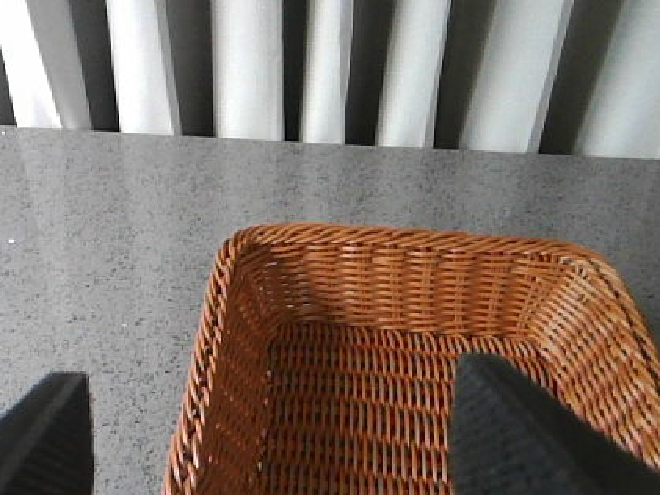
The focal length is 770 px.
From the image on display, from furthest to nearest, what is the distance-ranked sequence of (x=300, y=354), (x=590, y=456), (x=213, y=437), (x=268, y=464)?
(x=300, y=354) → (x=268, y=464) → (x=213, y=437) → (x=590, y=456)

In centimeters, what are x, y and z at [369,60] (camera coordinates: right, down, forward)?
(3.5, -16.7, 68.0)

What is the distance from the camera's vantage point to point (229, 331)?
0.437m

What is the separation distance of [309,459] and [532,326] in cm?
17.3

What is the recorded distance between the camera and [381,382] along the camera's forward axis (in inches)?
18.36

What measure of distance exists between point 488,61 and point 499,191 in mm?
112

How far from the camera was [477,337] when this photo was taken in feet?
1.643

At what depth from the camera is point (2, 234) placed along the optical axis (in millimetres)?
577

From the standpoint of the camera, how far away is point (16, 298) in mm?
524

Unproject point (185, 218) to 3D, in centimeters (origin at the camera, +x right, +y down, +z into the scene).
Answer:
(-11.5, -2.3, 60.6)

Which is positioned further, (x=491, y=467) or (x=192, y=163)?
(x=192, y=163)

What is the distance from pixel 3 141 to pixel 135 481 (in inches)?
15.20

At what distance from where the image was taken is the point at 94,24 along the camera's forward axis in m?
0.671

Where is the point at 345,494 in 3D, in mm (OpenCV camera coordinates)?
(8, 128, 408)

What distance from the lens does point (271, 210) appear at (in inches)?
24.41

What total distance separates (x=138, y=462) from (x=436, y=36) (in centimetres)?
41.3

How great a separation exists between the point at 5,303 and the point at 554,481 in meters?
0.500

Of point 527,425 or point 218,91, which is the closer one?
point 527,425

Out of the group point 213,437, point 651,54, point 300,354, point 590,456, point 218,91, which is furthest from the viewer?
point 218,91

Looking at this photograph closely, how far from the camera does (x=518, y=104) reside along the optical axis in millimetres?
679

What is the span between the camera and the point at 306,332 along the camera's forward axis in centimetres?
49.8

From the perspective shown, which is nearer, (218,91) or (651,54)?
(651,54)

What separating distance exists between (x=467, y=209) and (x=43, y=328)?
0.342m
